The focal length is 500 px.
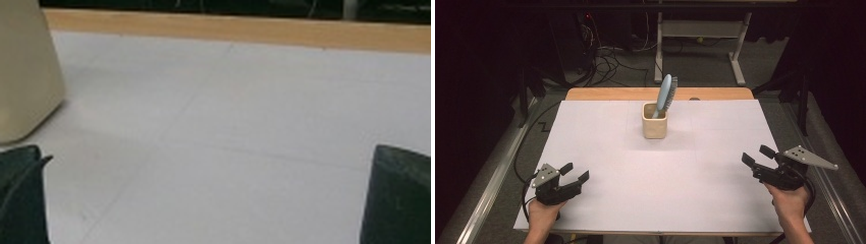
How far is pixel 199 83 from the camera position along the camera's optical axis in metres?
0.41

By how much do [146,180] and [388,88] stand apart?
0.18 m

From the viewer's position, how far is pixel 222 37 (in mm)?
520

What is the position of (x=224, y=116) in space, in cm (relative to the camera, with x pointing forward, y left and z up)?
(36.5, -0.6, 0.4)

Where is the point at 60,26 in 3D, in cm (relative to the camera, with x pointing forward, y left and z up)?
(59.5, 18.5, 11.4)

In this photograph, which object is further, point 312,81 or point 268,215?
point 312,81

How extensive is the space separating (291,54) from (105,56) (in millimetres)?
171

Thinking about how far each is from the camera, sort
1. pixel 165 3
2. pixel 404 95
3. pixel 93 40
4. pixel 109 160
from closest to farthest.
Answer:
pixel 109 160, pixel 404 95, pixel 93 40, pixel 165 3

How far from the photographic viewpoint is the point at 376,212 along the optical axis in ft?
0.32

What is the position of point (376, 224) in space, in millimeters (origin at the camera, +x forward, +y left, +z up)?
(98, -31, -20)

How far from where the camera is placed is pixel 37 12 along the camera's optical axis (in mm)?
355

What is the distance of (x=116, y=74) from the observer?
17.12 inches

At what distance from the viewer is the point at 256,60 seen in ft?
1.41

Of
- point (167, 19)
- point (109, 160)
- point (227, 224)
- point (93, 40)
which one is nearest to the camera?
point (227, 224)

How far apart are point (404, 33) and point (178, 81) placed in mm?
220

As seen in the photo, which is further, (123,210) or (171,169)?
(171,169)

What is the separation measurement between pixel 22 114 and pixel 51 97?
33 millimetres

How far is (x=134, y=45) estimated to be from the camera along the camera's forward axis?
0.48 m

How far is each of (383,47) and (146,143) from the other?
244mm

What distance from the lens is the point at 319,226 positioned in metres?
0.27

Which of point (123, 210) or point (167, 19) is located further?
point (167, 19)

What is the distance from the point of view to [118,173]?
1.052ft

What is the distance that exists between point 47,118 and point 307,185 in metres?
0.21
